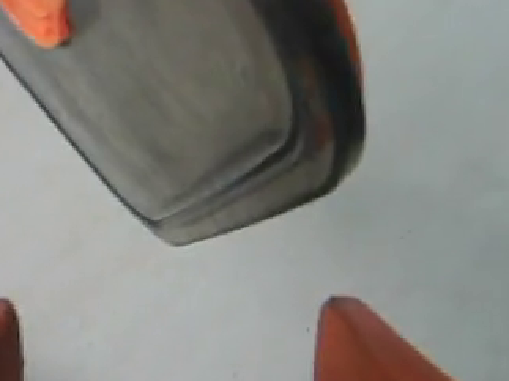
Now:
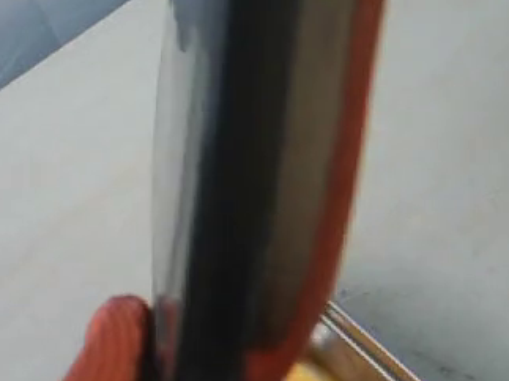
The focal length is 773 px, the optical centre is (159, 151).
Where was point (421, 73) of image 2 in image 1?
[34, 171]
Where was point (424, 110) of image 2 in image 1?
[36, 206]
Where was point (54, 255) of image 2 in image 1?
out of view
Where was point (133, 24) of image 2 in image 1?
out of view
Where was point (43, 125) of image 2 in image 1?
out of view
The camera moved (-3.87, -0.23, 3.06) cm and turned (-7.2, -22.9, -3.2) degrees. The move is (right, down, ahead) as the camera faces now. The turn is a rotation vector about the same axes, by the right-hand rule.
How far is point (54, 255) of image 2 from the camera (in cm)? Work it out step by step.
In image 1: out of view, so can't triangulate
Estimated depth ≈ 50.3 cm
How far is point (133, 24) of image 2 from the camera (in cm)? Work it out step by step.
In image 1: out of view, so can't triangulate
Estimated depth ≈ 66.8 cm
